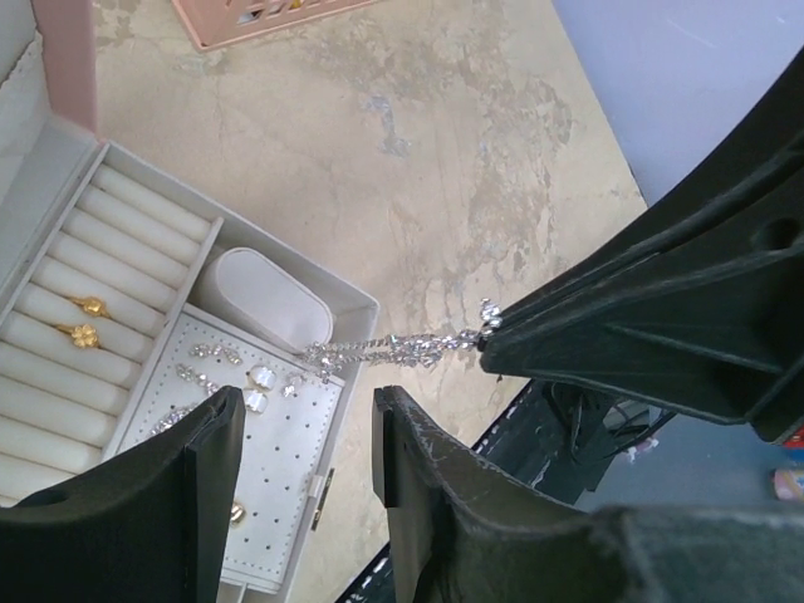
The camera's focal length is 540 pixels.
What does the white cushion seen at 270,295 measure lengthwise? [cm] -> about 6.8 centimeters
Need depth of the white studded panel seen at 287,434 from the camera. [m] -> about 0.275 meters
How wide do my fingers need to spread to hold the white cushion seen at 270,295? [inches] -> about 1.4 inches
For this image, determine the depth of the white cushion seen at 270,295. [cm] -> about 27.4 centimeters
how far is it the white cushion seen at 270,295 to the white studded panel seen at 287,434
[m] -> about 0.071 meters
